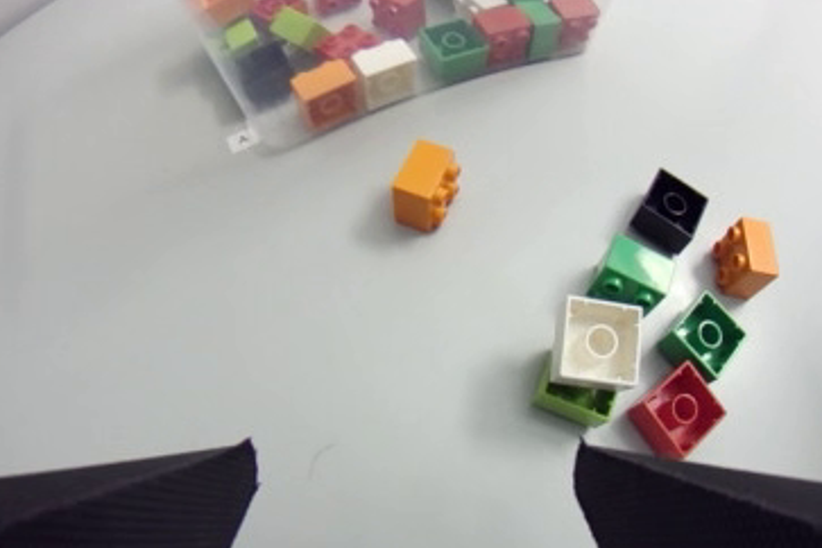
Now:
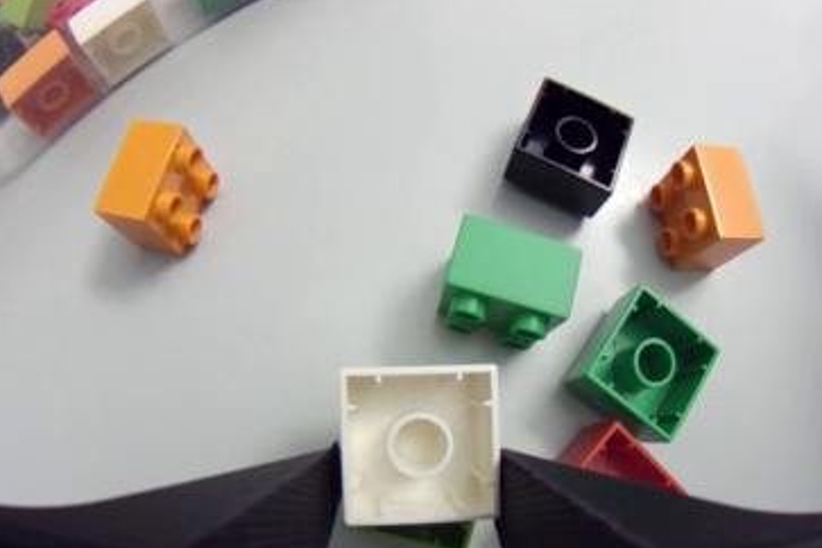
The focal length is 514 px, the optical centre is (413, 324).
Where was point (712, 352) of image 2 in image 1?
[742, 335]
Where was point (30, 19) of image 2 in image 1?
[306, 42]
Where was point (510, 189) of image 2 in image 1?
[632, 230]
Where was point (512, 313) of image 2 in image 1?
[638, 290]
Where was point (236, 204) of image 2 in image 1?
[465, 210]
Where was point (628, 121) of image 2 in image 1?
[705, 199]
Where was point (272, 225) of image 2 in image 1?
[490, 226]
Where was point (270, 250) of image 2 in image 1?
[488, 240]
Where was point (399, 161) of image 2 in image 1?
[568, 203]
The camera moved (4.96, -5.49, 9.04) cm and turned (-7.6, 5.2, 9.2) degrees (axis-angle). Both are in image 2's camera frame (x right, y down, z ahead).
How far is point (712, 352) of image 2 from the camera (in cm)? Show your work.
In image 1: (742, 335)
Lens distortion: too large to triangulate
Estimated depth ≈ 12.7 cm
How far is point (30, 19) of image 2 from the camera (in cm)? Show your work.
In image 1: (306, 42)
Lens distortion: too large to triangulate
Estimated depth ≈ 14.2 cm
